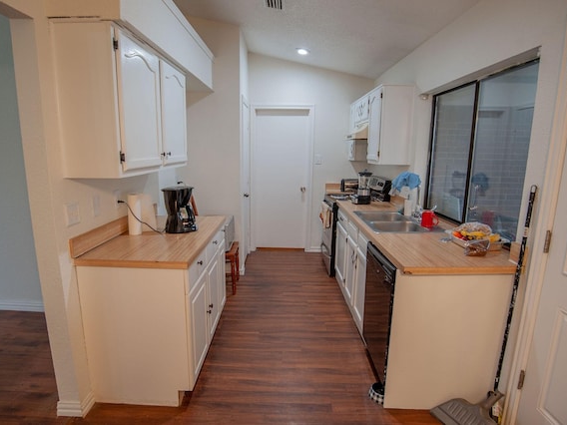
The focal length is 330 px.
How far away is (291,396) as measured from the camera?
2.06m

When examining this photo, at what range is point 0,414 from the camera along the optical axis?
1.82 m

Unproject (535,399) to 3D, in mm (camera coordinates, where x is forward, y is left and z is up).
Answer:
(1660, -1215, -905)

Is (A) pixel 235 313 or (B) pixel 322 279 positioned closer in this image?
(A) pixel 235 313

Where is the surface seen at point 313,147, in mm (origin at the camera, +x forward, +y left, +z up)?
(4681, -418, 915)

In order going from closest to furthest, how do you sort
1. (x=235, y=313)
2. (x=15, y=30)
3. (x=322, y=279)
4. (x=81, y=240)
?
(x=15, y=30)
(x=81, y=240)
(x=235, y=313)
(x=322, y=279)

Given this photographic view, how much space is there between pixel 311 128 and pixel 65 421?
4.01 metres

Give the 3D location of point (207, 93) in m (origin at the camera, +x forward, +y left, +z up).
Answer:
(3.56, 0.83, 1.29)

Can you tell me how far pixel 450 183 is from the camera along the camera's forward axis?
2.88m

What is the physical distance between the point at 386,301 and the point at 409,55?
2.54 meters

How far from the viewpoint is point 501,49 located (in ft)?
6.46

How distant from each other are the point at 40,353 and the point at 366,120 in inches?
144

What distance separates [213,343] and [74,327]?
1.06 m

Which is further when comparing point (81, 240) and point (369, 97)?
point (369, 97)

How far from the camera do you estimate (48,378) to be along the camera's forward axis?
2.11m

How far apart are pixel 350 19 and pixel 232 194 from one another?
2035 mm

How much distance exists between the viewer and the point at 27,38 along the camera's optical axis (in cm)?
148

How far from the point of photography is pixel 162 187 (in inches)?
122

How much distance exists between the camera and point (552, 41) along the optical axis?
1610 millimetres

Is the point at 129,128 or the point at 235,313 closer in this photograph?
the point at 129,128

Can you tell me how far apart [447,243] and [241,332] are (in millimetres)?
1711

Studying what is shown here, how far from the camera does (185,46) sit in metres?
2.50

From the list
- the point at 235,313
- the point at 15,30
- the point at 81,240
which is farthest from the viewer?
the point at 235,313
